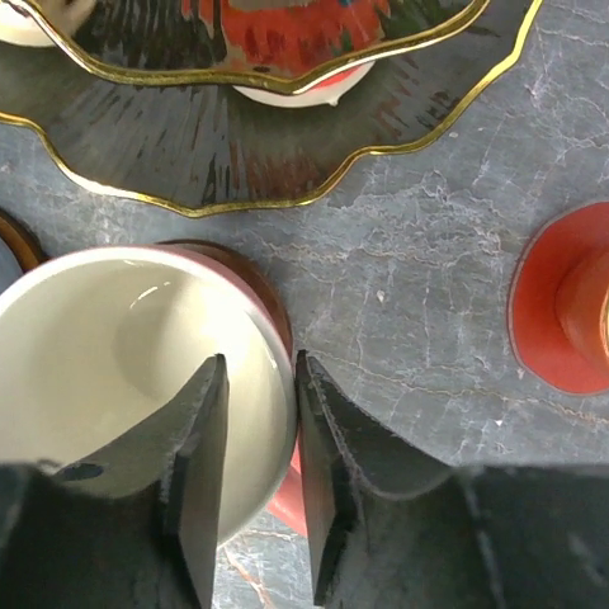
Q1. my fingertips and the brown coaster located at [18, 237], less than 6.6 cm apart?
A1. No

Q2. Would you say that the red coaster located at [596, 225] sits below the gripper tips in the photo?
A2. No

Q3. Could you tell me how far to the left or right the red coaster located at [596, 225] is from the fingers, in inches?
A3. Right by 5.7 in

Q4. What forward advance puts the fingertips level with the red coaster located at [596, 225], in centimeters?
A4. 9.5 cm

